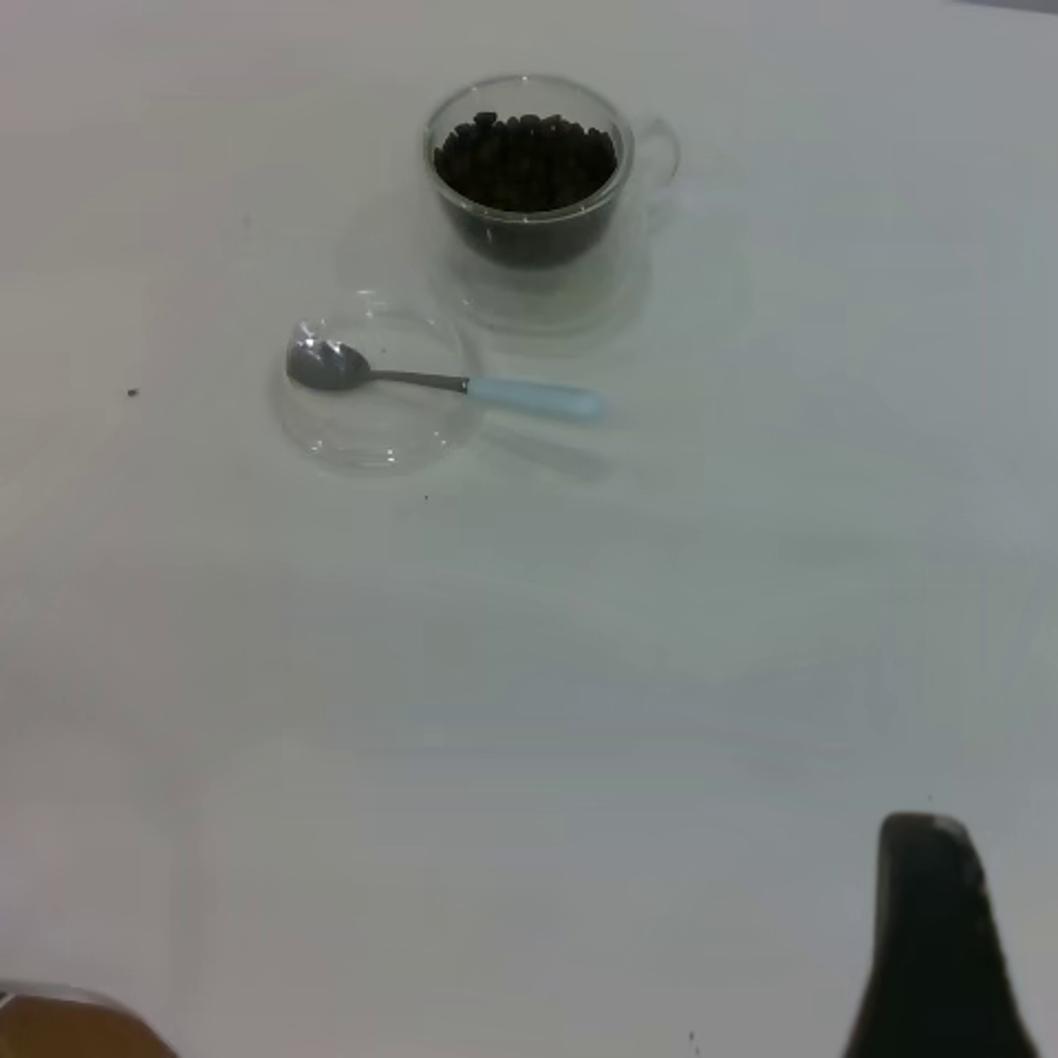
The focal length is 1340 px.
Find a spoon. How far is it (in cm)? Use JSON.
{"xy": [331, 364], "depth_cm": 56.7}
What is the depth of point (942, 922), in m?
0.10
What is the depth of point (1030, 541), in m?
0.55
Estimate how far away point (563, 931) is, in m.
0.45
